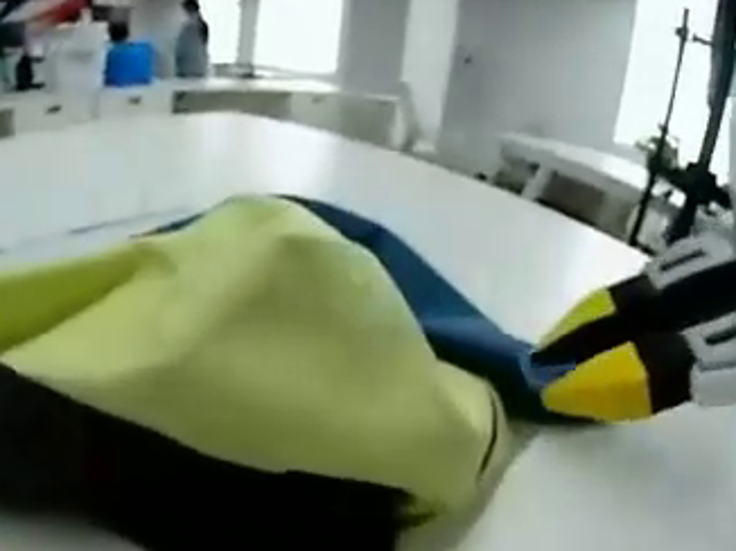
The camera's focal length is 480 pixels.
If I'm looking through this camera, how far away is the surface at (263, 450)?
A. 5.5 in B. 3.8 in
B
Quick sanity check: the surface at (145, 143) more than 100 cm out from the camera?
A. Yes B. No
B
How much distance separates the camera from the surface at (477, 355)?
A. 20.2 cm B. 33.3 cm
A
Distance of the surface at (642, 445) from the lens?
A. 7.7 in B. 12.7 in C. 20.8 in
A
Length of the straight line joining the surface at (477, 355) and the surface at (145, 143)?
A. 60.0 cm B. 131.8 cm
A
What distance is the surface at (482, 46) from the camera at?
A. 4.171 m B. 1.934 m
A
